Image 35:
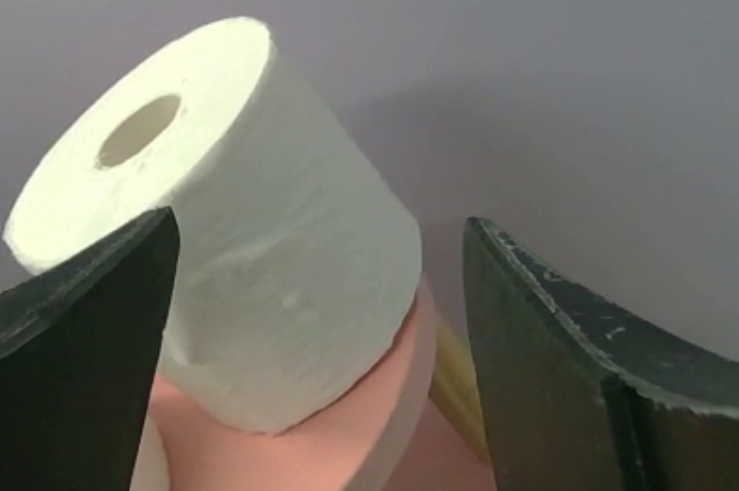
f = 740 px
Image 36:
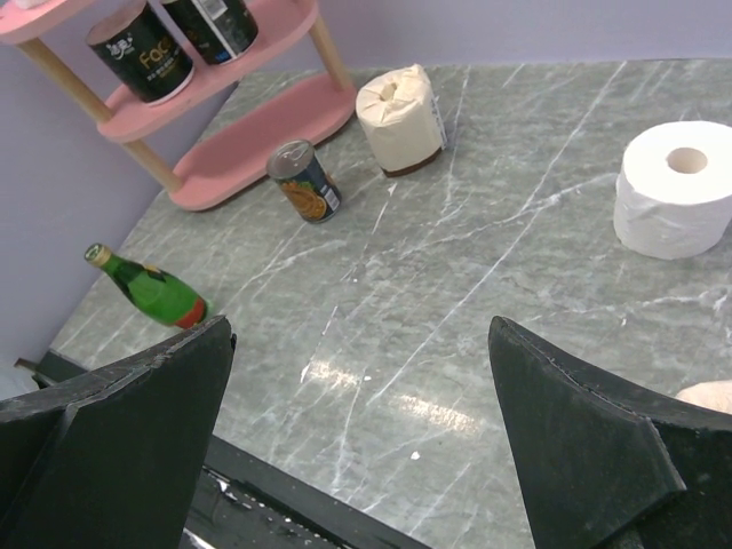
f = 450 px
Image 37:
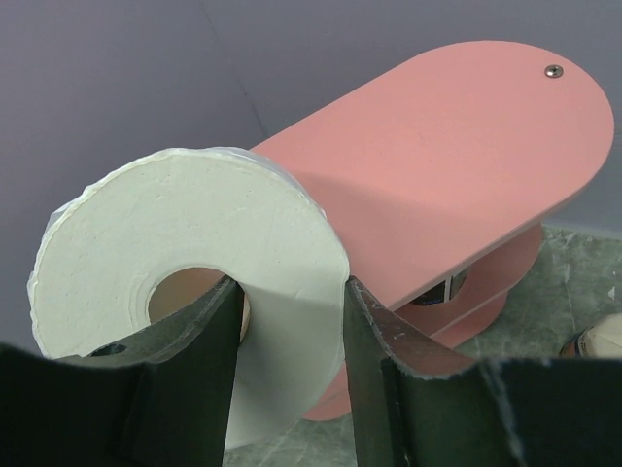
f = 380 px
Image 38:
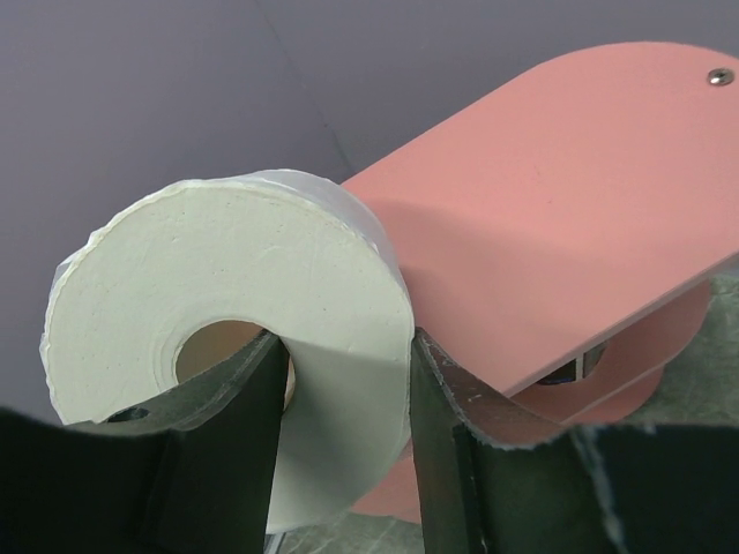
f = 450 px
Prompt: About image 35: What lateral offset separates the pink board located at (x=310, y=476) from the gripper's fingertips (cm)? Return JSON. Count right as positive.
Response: {"right_cm": -0.5}

